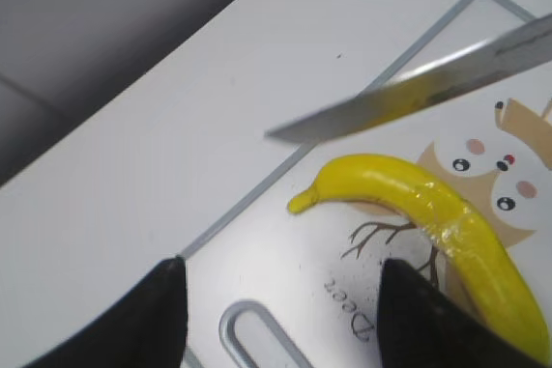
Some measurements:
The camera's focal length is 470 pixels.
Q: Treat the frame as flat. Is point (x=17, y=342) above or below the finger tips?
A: below
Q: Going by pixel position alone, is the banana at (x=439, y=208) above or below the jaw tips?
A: above
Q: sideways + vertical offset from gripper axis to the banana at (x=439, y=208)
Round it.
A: right 4 in and down 2 in
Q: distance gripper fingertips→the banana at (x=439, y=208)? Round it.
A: 8 in
